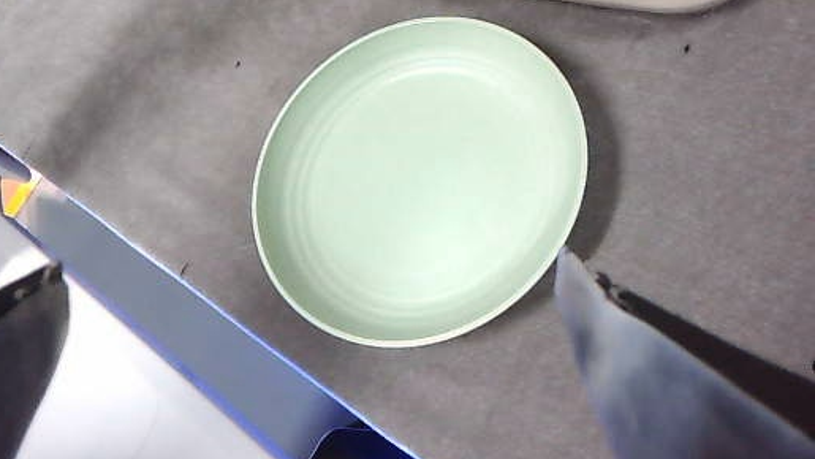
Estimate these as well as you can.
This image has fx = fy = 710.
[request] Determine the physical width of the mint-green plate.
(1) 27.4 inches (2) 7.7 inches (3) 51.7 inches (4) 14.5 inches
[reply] 2
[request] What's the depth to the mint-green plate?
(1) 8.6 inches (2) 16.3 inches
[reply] 2
